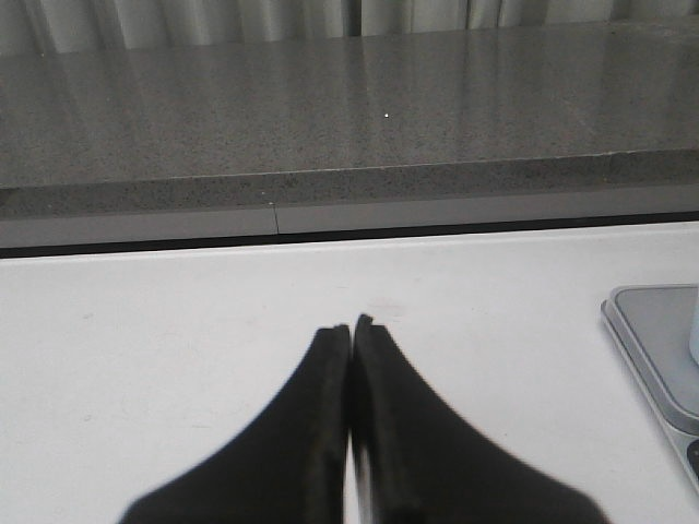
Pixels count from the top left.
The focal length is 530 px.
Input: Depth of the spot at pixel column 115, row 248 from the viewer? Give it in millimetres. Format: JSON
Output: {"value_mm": 649}
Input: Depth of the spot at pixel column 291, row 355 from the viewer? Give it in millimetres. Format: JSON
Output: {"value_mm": 485}
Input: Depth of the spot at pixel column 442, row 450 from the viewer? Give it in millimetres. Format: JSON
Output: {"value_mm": 71}
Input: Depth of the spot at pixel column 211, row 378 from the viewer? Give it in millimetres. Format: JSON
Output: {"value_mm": 467}
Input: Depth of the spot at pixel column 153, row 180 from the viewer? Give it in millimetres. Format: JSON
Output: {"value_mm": 590}
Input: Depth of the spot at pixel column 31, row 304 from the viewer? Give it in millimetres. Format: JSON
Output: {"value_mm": 569}
